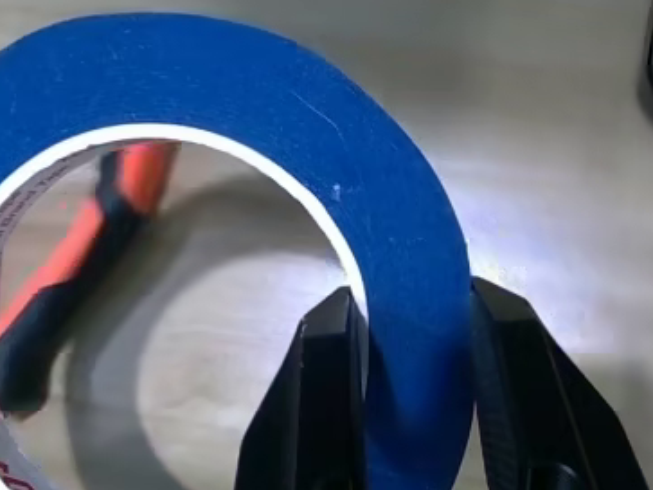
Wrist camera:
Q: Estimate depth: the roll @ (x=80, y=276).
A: 8.2 in
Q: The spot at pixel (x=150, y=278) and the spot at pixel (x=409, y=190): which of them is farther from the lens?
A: the spot at pixel (x=150, y=278)
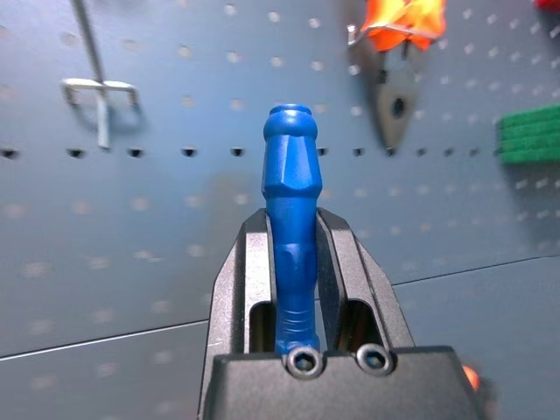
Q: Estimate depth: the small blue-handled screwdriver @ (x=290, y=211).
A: 6.8 in
